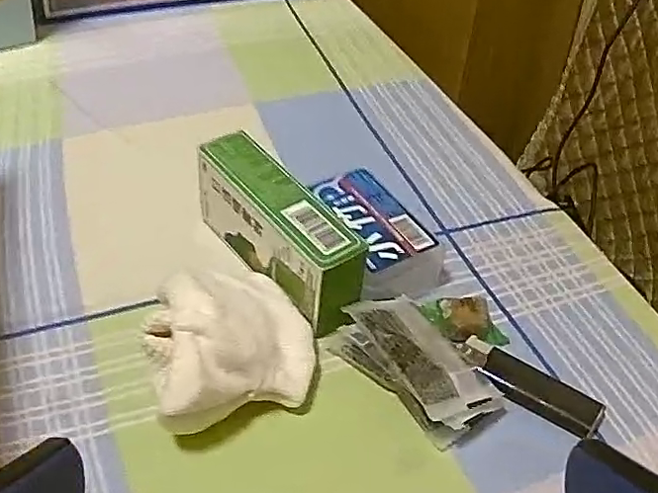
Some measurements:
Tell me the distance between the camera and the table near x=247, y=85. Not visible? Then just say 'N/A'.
Roughly 22.3 in.
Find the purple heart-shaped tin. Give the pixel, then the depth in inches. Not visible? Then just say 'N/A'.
N/A
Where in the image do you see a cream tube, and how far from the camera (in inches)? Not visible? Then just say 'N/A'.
N/A
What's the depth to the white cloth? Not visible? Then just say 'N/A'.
Approximately 12.9 in.
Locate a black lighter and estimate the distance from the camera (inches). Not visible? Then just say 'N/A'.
x=544, y=396, 14.1 in
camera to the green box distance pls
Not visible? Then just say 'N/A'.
I'd say 14.5 in.
